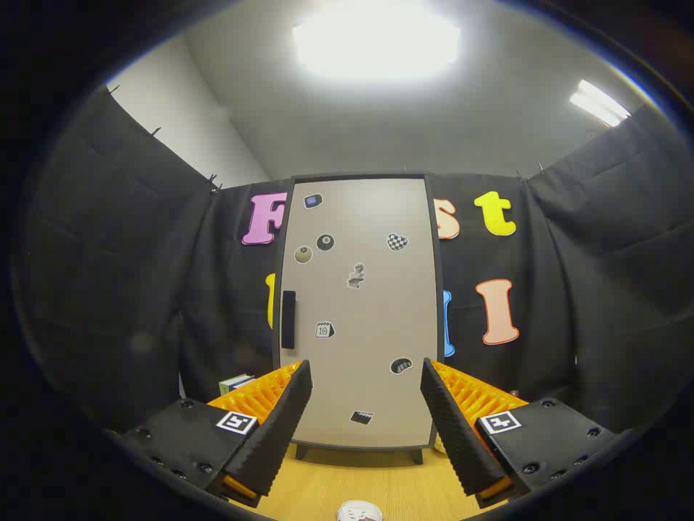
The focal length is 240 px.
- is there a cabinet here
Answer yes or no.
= Yes
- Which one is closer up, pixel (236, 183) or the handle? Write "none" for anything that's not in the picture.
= handle
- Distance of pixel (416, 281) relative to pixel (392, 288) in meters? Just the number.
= 0.054
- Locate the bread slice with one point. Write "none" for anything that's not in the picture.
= none
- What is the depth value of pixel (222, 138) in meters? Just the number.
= 1.893
